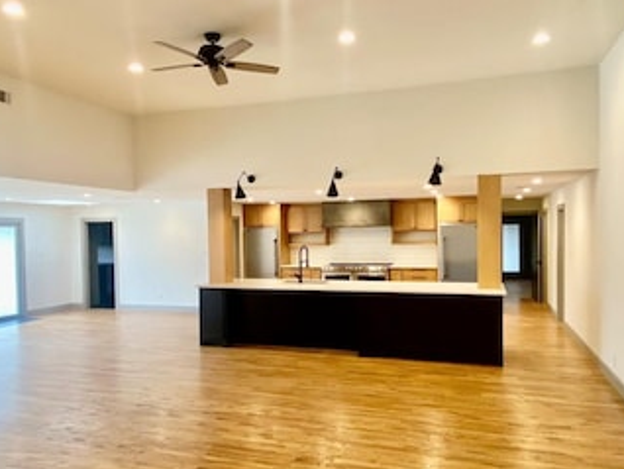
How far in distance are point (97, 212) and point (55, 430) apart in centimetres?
806

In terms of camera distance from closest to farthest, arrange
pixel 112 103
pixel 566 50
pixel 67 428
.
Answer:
pixel 67 428 < pixel 566 50 < pixel 112 103

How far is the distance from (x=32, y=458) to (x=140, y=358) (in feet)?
10.4

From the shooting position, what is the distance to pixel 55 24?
4518mm

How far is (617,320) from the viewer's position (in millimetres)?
5000

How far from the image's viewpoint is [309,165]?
717 centimetres

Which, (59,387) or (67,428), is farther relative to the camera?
(59,387)

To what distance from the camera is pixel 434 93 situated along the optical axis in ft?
21.7

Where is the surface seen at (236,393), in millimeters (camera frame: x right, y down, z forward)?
(-784, 1647, 5230)

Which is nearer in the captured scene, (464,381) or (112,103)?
(464,381)

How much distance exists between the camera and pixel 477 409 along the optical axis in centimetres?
465

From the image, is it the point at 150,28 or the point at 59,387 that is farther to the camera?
the point at 59,387

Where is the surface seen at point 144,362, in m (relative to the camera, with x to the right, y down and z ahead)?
(-2.20, 1.68, 6.62)

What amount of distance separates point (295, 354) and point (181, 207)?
17.0 feet

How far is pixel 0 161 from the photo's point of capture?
589 cm

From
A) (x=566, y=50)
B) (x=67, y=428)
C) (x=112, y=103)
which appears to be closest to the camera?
(x=67, y=428)

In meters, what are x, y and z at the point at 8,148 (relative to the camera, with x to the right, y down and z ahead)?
(-3.53, -0.99, 5.97)

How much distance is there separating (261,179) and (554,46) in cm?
399

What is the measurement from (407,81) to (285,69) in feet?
5.16

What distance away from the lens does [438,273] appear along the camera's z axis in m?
10.1

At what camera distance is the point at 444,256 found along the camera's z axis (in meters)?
9.93

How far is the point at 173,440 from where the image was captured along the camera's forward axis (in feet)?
13.1

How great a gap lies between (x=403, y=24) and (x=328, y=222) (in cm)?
636
